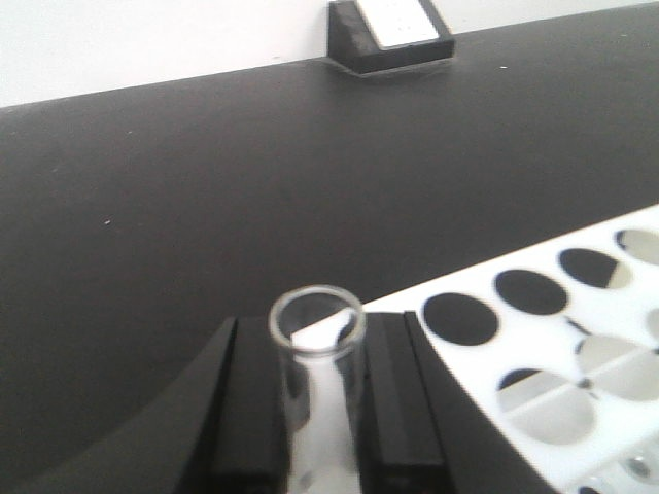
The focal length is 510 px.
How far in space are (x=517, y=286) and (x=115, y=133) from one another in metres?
0.435

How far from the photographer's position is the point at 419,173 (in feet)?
1.416

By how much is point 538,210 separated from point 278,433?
34.7 centimetres

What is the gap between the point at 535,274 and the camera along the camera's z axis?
0.588ft

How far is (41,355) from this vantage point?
272mm

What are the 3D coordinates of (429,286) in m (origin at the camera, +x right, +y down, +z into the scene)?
(0.038, 0.021, 0.174)

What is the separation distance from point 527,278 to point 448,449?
0.118 m

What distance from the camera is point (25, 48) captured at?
1.744 ft

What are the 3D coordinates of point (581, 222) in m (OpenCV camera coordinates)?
(0.188, -0.002, 0.368)

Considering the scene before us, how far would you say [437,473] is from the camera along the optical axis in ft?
0.240

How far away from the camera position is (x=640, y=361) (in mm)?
147

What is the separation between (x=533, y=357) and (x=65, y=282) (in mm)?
279

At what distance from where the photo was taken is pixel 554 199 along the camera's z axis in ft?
1.293

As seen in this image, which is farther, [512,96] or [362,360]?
[512,96]

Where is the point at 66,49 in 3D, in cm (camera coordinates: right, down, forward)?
(-27.0, -18.9, 55.0)

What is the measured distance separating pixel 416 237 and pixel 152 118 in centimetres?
31.7

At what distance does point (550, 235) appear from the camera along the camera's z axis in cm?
35.7

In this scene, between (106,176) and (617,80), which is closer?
(106,176)

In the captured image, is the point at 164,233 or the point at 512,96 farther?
the point at 512,96

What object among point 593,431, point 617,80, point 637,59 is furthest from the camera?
point 637,59

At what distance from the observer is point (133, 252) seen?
0.344 metres

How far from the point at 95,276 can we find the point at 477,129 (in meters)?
0.368

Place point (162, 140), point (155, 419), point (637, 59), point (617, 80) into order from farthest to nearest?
1. point (637, 59)
2. point (617, 80)
3. point (162, 140)
4. point (155, 419)
